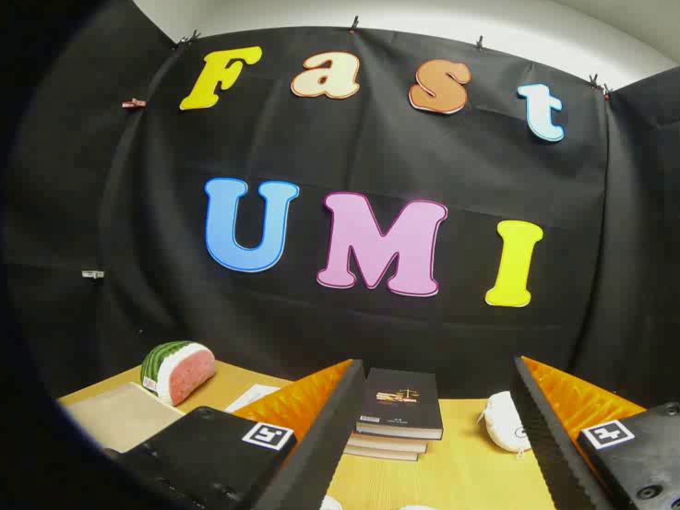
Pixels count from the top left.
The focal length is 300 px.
Prompt: the depth at the surface at column 268, row 262 (m)? Just the number.
Response: 0.905

Prompt: The surface at column 428, row 458 further away than the surface at column 466, row 240?
Response: no

Prompt: Compute the norm of the vector from the surface at column 395, row 420 to the surface at column 385, row 363. Give it in m. Just the number.
Response: 0.402

Prompt: how far away is the surface at column 542, row 311 from the surface at column 428, row 458
Give it in m. Just the number.
Response: 0.662

Prompt: Find the distance between the surface at column 268, row 262 and the surface at column 466, row 240. Give it in m. Just the number.
Response: 0.594

Prompt: Depth to the surface at column 542, row 311, please. Give it in m. Just the number.
Response: 0.804

Prompt: Do you think the surface at column 253, row 373 or the surface at column 395, row 420 is closer to the camera?
Response: surface at column 395, row 420

Prompt: Depth reading at the surface at column 385, row 363 (m)? Just the number.
Response: 0.870

